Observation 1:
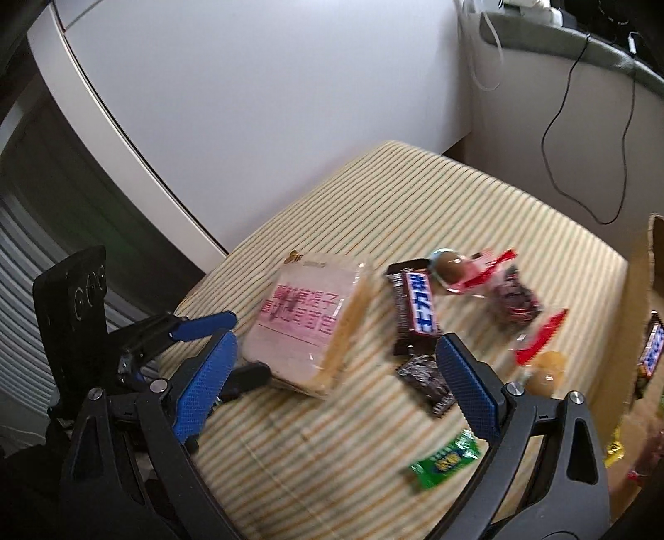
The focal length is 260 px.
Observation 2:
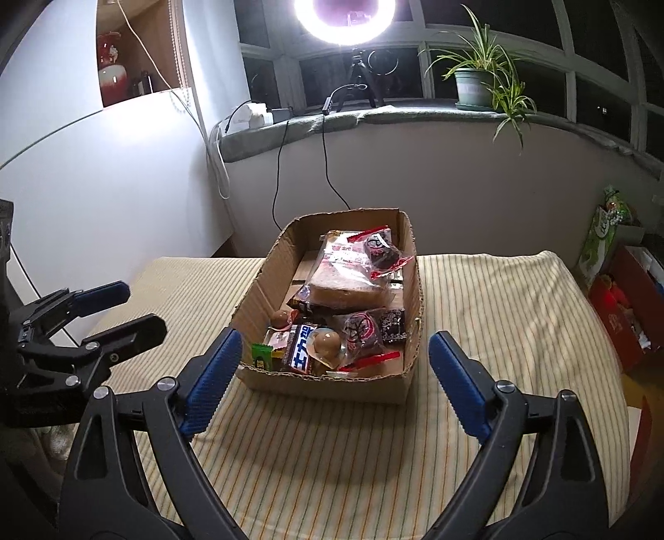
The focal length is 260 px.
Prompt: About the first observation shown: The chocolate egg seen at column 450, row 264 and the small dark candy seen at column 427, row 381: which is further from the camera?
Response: chocolate egg

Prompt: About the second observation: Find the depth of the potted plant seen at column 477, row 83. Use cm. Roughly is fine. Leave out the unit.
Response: 43

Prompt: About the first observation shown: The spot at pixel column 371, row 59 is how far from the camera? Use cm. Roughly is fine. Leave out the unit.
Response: 29

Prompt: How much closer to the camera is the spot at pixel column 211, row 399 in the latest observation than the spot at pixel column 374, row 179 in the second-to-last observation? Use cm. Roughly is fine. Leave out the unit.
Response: 24

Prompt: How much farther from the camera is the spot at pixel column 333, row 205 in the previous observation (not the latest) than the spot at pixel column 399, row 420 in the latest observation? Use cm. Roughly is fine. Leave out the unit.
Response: 12

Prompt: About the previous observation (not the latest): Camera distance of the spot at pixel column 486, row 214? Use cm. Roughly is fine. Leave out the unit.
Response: 23

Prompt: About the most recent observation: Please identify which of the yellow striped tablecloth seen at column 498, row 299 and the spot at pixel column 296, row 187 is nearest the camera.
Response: yellow striped tablecloth seen at column 498, row 299

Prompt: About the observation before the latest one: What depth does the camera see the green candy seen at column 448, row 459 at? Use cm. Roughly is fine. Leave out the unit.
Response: 12

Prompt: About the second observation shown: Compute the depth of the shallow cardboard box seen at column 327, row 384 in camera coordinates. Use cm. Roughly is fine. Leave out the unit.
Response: 17

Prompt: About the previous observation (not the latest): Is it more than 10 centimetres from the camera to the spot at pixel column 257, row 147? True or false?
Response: True

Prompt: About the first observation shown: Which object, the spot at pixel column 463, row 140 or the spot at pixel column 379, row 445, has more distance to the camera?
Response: spot at pixel column 463, row 140

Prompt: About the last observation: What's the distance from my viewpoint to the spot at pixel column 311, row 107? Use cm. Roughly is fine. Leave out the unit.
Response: 124

